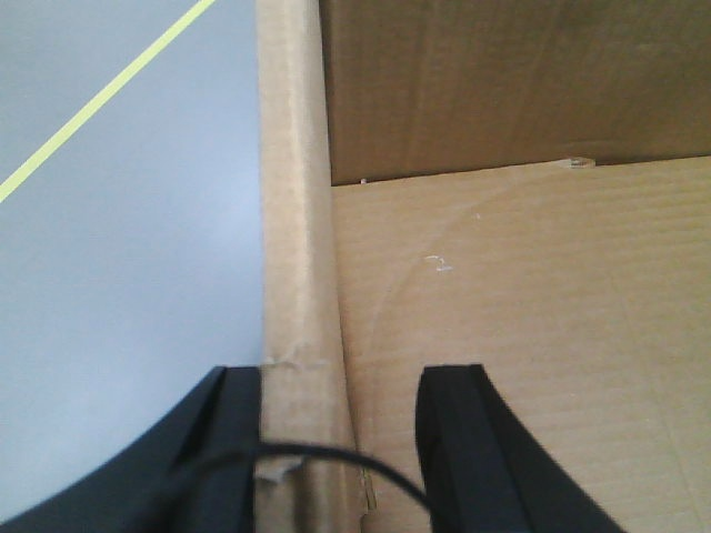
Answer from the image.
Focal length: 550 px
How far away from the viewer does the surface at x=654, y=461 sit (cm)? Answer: 26 cm from the camera.
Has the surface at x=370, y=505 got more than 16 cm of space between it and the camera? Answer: yep
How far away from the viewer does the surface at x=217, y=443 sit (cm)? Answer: It's roughly 9 cm from the lens.
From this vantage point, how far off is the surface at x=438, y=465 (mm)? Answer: Its depth is about 87 mm.
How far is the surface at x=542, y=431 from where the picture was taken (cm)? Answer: It's 27 cm away.
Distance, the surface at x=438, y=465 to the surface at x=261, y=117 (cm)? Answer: About 8 cm apart.
